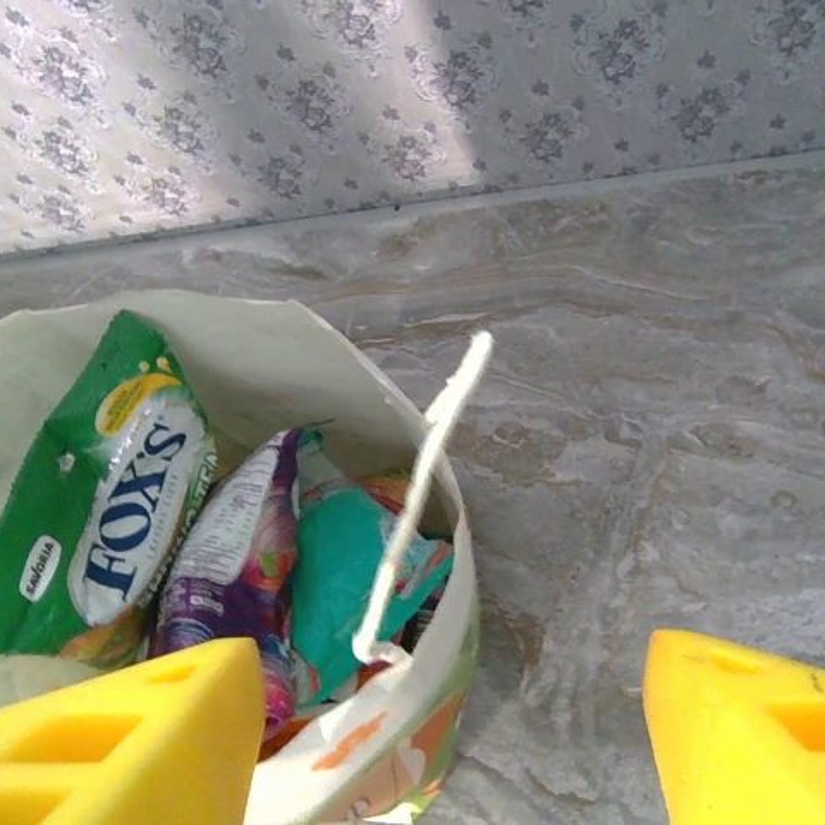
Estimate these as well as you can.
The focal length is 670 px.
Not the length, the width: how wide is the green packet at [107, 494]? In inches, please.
2.4 inches
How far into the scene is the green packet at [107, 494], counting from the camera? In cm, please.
25.6 centimeters
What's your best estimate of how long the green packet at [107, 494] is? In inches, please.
4.5 inches
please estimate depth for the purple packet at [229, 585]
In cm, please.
26.6 centimeters
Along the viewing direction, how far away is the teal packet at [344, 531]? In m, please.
0.305 meters
